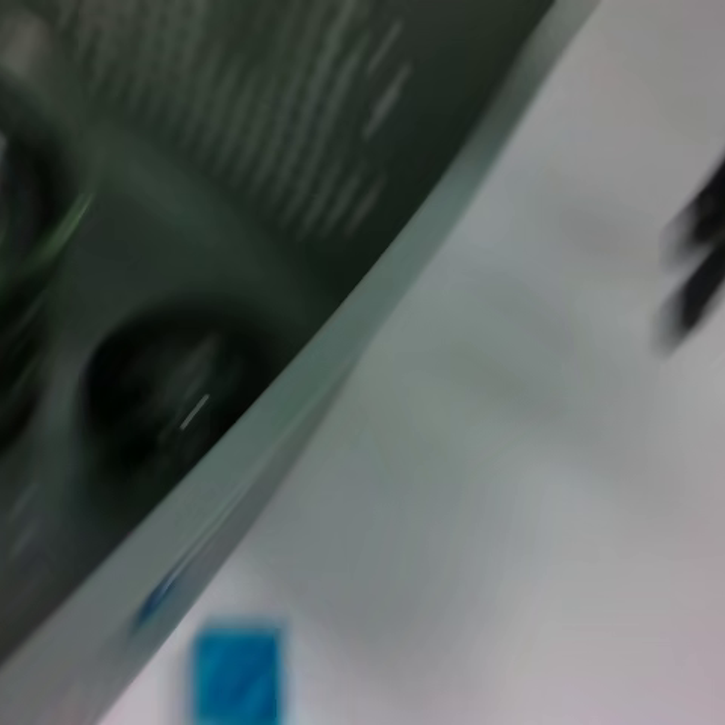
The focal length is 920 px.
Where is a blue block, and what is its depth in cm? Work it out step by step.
Position in the image: (237, 674)
Edge pixels: (189, 672), (283, 672)
Apparent span = 283 - 189 = 94 px
Actual span ≈ 3.3 cm
Depth = focal length * actual span / apparent span = 920 * 3.3 / 94 = 32.3 cm
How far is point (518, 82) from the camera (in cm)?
24.4
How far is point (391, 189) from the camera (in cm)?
38.2
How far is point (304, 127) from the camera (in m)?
0.389
